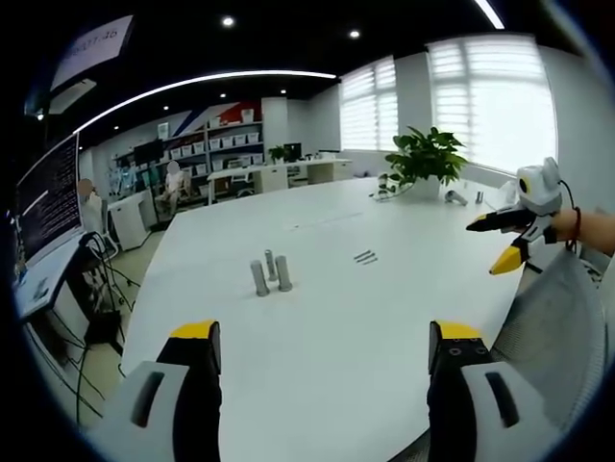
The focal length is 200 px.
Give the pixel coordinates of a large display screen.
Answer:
(43, 203)

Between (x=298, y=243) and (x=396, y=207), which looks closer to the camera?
(x=298, y=243)

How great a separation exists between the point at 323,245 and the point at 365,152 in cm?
354.9

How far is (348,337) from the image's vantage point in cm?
25.5

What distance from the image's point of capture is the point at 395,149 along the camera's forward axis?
117.11 inches

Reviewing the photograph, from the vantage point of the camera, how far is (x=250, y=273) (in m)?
0.406

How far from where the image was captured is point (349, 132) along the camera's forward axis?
3898 millimetres

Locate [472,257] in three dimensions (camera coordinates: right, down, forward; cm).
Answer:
(38.0, 5.7, 40.8)

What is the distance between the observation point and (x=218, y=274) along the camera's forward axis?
0.401 meters

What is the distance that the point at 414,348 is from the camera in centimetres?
22.1

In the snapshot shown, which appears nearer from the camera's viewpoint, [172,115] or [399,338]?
[399,338]

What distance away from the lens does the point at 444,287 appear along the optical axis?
0.328m

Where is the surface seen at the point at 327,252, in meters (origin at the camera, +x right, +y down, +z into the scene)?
(0.013, 0.042, 0.477)

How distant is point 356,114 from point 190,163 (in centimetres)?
405.7

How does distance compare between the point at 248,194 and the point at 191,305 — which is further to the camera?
the point at 248,194

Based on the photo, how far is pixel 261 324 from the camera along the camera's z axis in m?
0.279

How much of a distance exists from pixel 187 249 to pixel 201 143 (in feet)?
16.230

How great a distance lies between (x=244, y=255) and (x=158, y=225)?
3.735m
